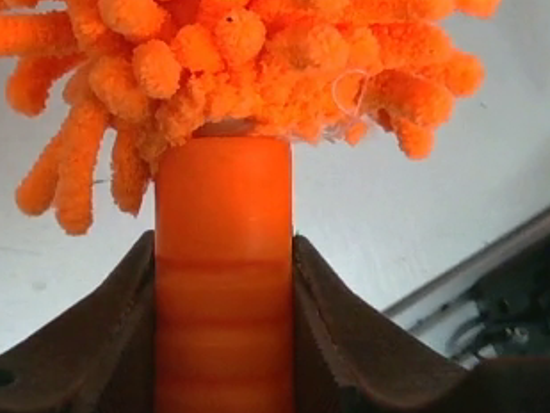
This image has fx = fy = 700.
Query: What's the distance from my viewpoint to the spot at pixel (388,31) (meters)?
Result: 0.118
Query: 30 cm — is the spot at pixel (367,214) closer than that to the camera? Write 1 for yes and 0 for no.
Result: 0
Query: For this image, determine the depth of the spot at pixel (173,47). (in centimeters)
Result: 11.1
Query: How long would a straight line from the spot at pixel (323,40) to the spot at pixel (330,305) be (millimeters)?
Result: 40
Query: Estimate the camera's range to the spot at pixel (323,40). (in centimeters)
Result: 10.8
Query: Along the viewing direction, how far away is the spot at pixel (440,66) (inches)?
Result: 4.7
